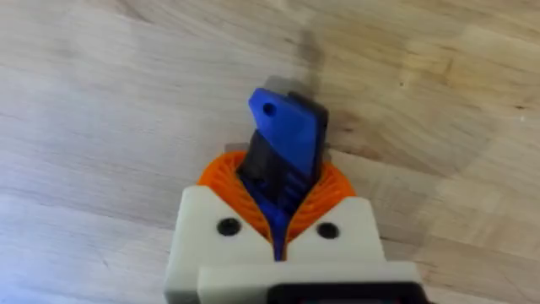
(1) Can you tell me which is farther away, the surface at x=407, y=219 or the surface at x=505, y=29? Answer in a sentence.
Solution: That's the surface at x=407, y=219.
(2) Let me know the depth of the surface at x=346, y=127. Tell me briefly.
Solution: About 20.0 cm.
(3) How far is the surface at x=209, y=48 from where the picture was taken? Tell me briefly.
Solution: Somewhere near 18.2 cm.
